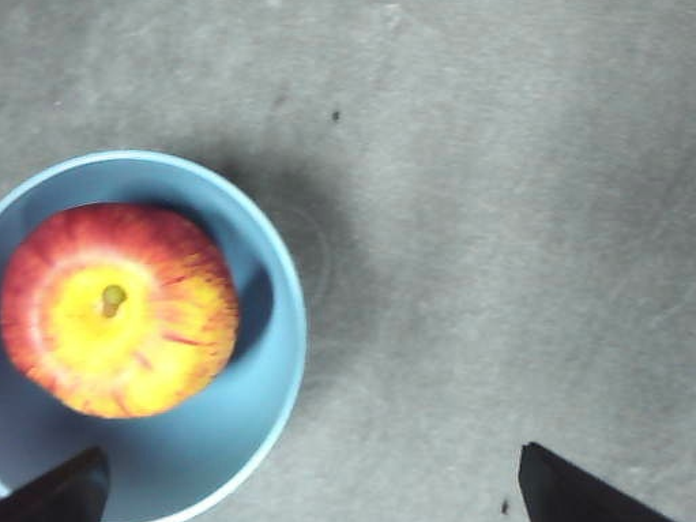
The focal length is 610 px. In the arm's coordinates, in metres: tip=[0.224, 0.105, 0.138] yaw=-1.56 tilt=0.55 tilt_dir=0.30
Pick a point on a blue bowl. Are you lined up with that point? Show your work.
Blue bowl: at (226, 473)
Going straight down, the gripper lands at: (365, 438)
Offset right in the picture ~ -0.040 m
Offset up in the picture ~ -0.010 m
Picture right, in the arm's axes = (cos(yaw), sin(yaw)) = (cos(-1.56), sin(-1.56)) = (0.011, -1.000)
Picture up, in the arm's axes = (-sin(yaw), cos(yaw)) = (1.000, 0.011)
Move = offset right * picture right + offset up * picture up = -0.040 * (0.011, -1.000) + (-0.010) * (1.000, 0.011) = (-0.010, 0.040) m
Goal = tip + move = (0.224, 0.105) + (-0.010, 0.040) = (0.214, 0.145) m
Length of the move = sqrt((-0.010)**2 + 0.040**2) = 0.041 m
Lined up (within 0.02 m)? 0.041 >= 0.02, so no
